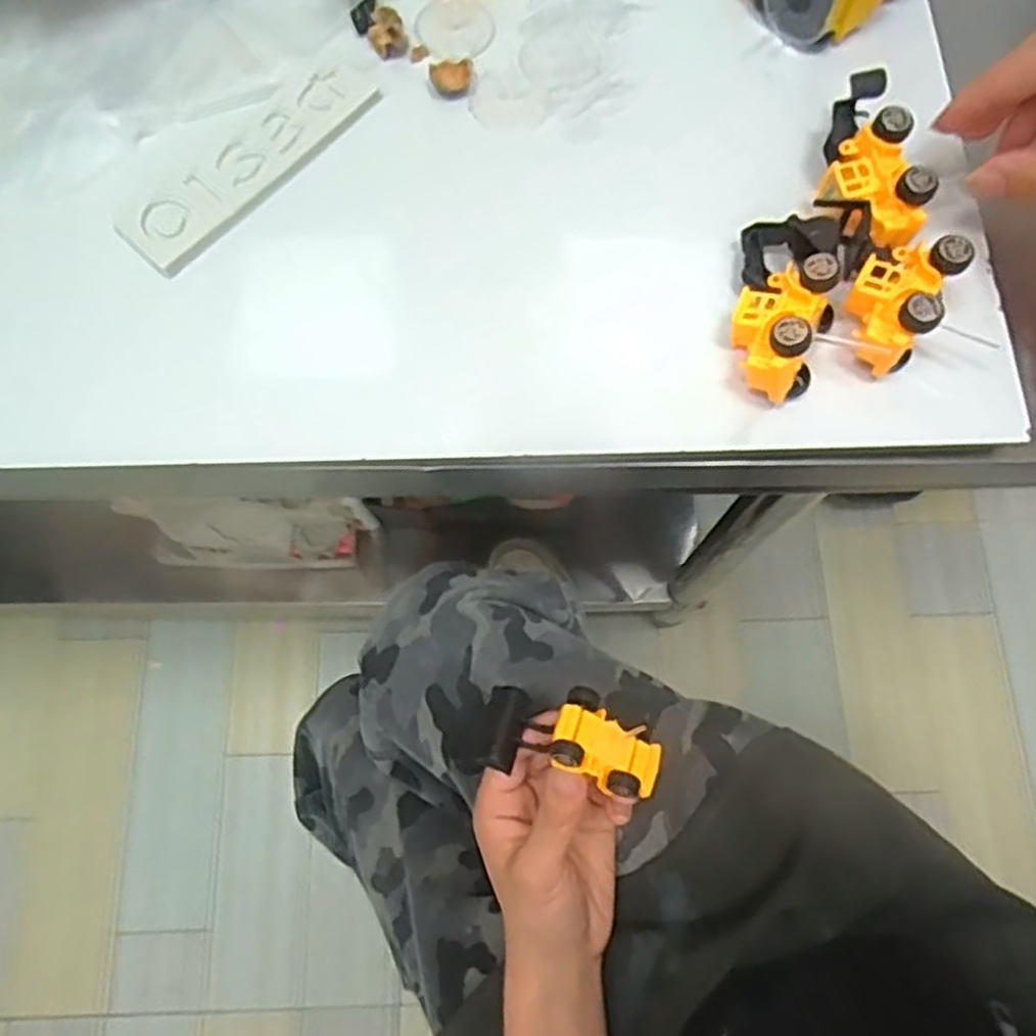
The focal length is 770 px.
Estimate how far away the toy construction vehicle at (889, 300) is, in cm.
31.2
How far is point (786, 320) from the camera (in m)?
0.298
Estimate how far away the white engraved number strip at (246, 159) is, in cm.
35.5
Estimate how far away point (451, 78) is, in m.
0.365
